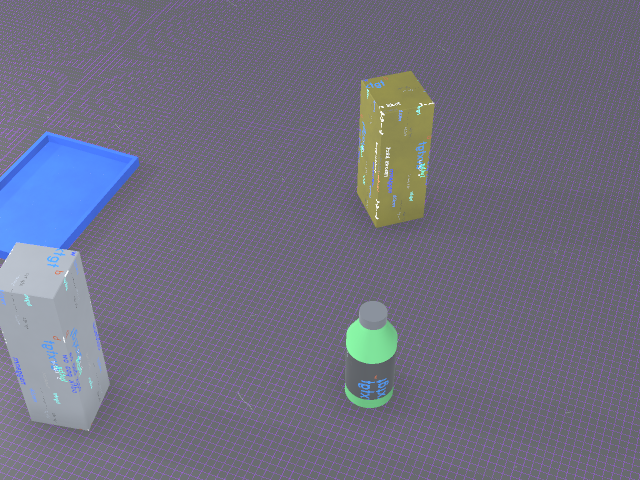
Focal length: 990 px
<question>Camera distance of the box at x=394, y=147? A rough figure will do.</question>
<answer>About 1.3 m from the camera.</answer>
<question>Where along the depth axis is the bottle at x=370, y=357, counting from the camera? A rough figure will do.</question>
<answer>I'd estimate 1.1 m.</answer>
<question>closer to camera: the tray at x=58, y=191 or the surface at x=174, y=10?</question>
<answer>The tray at x=58, y=191 is in front.</answer>
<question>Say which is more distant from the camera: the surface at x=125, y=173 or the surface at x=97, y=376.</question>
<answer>Probably the surface at x=125, y=173.</answer>
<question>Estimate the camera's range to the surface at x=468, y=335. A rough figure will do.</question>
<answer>1.2 m, roughly.</answer>
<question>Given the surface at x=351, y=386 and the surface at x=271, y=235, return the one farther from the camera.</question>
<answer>Probably the surface at x=271, y=235.</answer>
